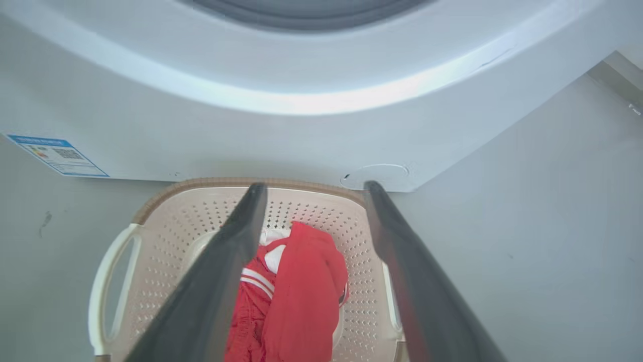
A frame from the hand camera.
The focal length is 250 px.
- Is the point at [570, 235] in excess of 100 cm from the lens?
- Nope
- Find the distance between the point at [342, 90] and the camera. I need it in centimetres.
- ~26.1 cm
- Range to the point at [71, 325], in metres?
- ~0.319 m
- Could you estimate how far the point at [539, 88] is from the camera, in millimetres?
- ~248 mm
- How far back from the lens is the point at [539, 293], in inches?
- ~19.8 in
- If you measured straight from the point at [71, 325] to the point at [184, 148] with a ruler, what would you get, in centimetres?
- ~29.4 cm
